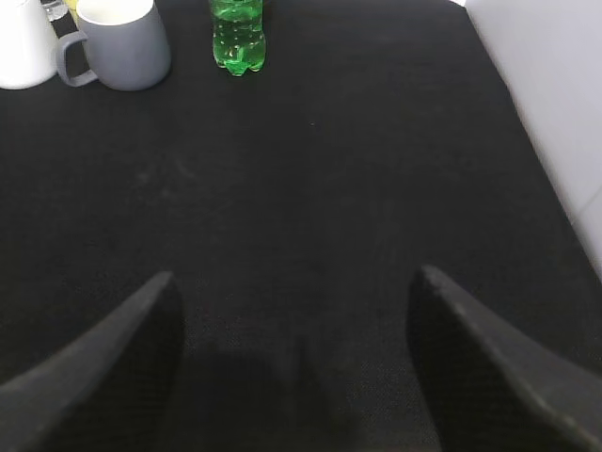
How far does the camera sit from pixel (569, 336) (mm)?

approx. 321 millimeters

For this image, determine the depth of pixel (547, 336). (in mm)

approx. 324 millimeters

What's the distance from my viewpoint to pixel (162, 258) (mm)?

approx. 326 millimeters

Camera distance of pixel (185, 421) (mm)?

approx. 286 millimeters

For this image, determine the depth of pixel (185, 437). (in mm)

approx. 282 millimeters

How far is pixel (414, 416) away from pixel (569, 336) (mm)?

approx. 123 millimeters

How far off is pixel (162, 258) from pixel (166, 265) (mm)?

approx. 6 millimeters

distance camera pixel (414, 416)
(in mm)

approx. 297 millimeters

